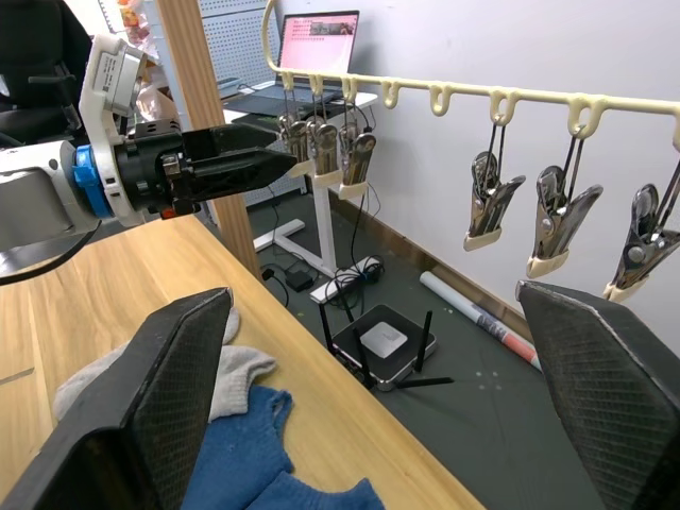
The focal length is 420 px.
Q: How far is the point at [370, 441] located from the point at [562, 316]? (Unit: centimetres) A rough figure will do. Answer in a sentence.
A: The point at [370, 441] and the point at [562, 316] sit about 28 cm from each other.
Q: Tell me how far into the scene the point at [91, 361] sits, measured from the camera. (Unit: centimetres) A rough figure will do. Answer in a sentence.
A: The distance from the camera to the point at [91, 361] is 43 cm.
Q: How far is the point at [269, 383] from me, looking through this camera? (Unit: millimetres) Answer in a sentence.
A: Along the camera's viewing axis, the point at [269, 383] is 384 mm out.
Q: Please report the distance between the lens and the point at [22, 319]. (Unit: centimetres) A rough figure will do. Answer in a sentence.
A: From the viewpoint of this photo, the point at [22, 319] is 49 cm away.
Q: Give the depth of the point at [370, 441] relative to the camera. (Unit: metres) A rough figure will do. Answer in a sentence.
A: The camera is separated from the point at [370, 441] by 0.33 m.
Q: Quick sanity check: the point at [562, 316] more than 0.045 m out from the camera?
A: Yes
